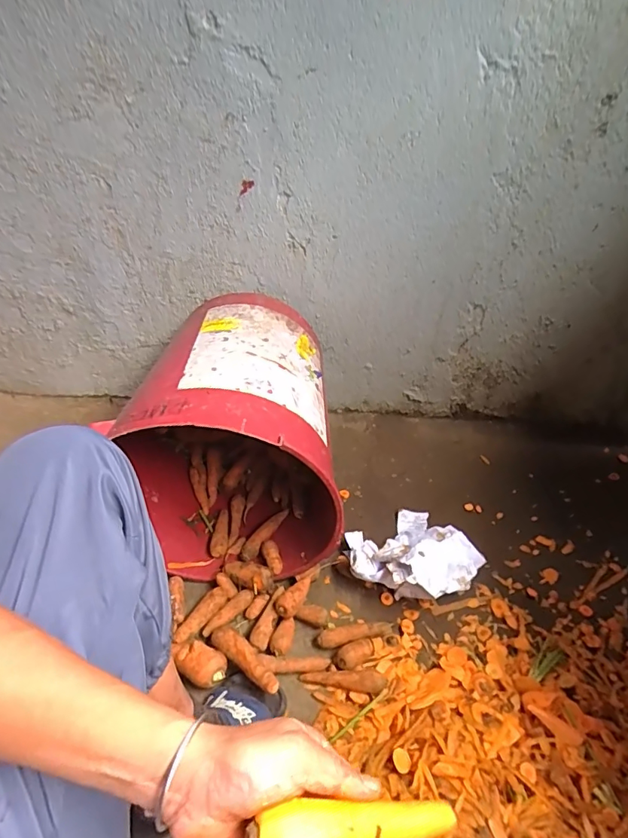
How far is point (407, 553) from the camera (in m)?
0.89
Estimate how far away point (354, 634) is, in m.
0.83
